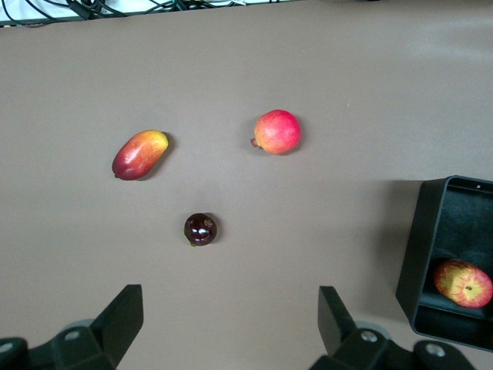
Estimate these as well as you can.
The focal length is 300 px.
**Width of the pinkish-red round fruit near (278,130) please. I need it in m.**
0.078 m.

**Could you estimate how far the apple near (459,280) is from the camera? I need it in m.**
0.460 m.

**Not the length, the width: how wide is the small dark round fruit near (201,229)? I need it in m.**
0.058 m.

